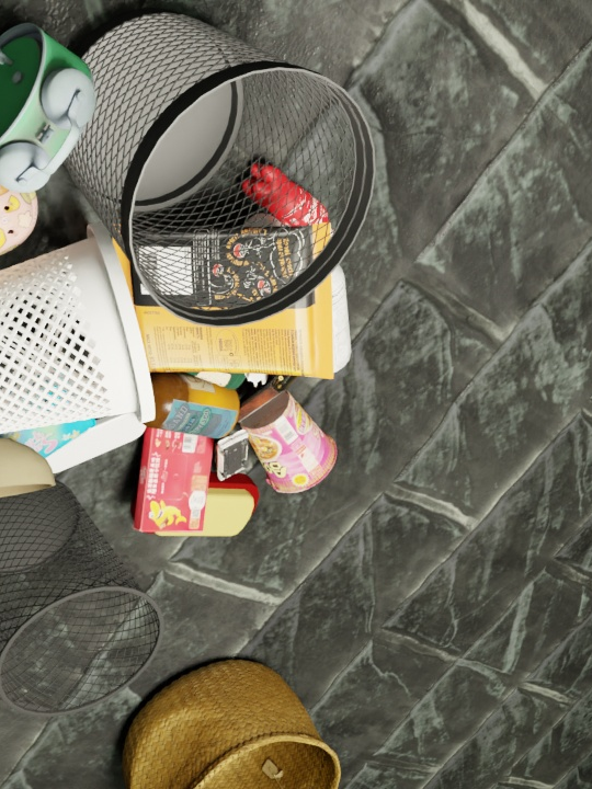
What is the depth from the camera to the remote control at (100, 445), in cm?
115.3
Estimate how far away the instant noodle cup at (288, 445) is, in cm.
123.1
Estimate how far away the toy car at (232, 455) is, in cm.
121.6
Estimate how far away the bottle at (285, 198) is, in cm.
107.0
